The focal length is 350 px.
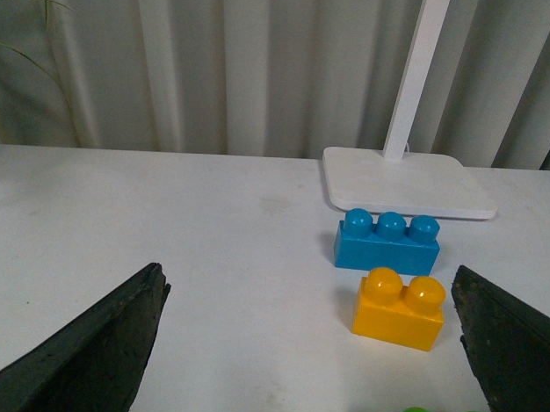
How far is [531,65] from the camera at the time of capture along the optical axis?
53.2cm

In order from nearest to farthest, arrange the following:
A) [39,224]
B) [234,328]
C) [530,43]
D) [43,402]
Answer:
[43,402], [234,328], [39,224], [530,43]

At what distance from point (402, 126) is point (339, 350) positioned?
37.1 cm

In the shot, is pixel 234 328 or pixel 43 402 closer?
pixel 43 402

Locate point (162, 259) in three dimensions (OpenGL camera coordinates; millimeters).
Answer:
(-116, -56, -361)

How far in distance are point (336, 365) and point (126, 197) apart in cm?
33.8

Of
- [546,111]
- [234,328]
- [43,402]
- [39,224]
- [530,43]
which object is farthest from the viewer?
[546,111]

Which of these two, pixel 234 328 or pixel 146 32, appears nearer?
pixel 234 328

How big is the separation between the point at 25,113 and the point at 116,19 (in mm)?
246

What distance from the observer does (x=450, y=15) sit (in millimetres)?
509

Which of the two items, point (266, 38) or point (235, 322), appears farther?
point (266, 38)

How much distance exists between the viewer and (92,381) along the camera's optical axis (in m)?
0.066

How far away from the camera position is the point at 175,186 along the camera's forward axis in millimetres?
490

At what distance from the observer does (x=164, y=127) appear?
1.993 ft

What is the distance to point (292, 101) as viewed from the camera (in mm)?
603

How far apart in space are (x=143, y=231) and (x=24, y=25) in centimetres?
41.7

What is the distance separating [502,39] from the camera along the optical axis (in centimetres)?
53.8

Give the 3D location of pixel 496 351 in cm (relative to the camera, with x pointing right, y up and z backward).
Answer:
(5.3, -3.5, -8.2)

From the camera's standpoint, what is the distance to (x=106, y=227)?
0.402 metres

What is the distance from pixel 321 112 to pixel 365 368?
44.1cm

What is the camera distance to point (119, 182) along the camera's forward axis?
0.490 m

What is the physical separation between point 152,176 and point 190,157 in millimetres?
84

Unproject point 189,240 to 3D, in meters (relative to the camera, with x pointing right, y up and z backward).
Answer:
(-0.096, -0.038, -0.390)
